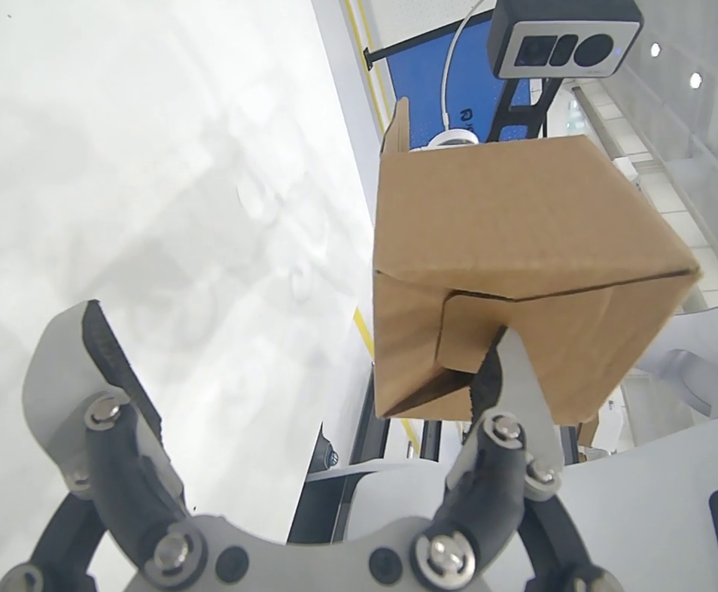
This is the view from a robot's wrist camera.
[request] Estimate the real-world distance between pixel column 86, row 207 and pixel column 324, row 474. In centimetres, please. Roughly is fine. Use a full sentence.
[reply] The estimated distance from pixel column 324, row 474 to pixel column 86, row 207 is 75 cm.
[request] Taking 60 cm as the threshold, is pixel column 209, row 395 beyond it from the camera? Return a boolean.
[reply] false
[request] Estimate the distance between the camera and pixel column 669, row 180. In centimetres, please. Roughly is fine. Use a full sentence.
[reply] From the viewpoint of this photo, pixel column 669, row 180 is 478 cm away.
[request] Judging from the image, how far is pixel column 669, row 180 from pixel column 504, row 1, in centimetres? Roughly is fine. Use a full sentence.
[reply] In the real scene, pixel column 669, row 180 and pixel column 504, row 1 are separated by 609 cm, point to point.
[request] Depth of pixel column 113, row 53 from the viewer, in centimetres? Roughly is fine. Use a full sentence.
[reply] Pixel column 113, row 53 sits 21 cm from the camera.
[request] Report the depth value at pixel column 324, row 474. In centimetres, please. Roughly is fine. Use a full sentence.
[reply] Pixel column 324, row 474 has a depth from the camera of 79 cm.
